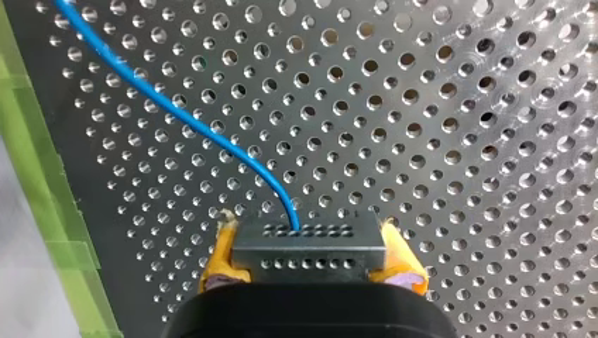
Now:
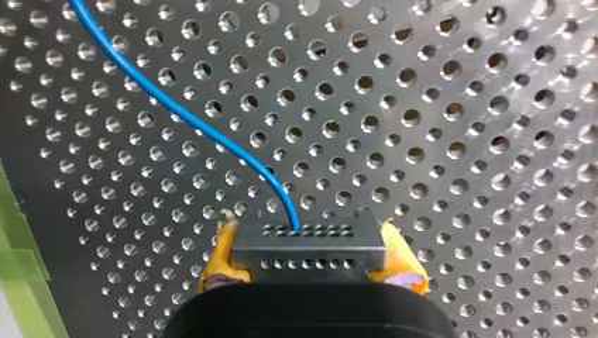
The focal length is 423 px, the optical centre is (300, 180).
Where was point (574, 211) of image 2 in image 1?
[554, 209]
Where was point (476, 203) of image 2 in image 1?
[469, 202]
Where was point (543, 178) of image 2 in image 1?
[527, 181]
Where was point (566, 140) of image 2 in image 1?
[546, 149]
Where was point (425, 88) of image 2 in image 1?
[425, 105]
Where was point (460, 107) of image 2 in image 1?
[455, 121]
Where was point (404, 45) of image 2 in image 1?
[407, 70]
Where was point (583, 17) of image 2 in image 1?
[558, 47]
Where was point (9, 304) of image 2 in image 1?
[62, 290]
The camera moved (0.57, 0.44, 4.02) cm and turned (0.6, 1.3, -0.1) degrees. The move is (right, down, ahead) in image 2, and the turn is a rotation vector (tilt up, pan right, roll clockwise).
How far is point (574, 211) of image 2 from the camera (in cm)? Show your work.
Match in image 1: (554, 209)
Lens distortion: small
Corrected for the turn = (554, 209) rotated by (-0.6, -1.3, 0.1) degrees = (541, 213)
Parallax in x = 541 - 574 = -33 px
Pixels from centre = 541 - 300 = 241 px
Depth = (focal length × move right - pixels from centre × move ahead) / parallax = (423 × 0.57 - 241 × 4.02) / (-33) = (241.11 - 968.82) / (-33) = -727.71 / (-33) = 22.1 cm
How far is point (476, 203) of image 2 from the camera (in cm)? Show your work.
Match in image 1: (469, 202)
Lens distortion: small
Corrected for the turn = (469, 202) rotated by (-0.6, -1.3, 0.1) degrees = (458, 207)
Parallax in x = 458 - 476 = -18 px
Pixels from centre = 458 - 300 = 158 px
Depth = (focal length × move right - pixels from centre × move ahead) / parallax = (423 × 0.57 - 158 × 4.02) / (-18) = (241.11 - 635.16) / (-18) = -394.05 / (-18) = 21.9 cm
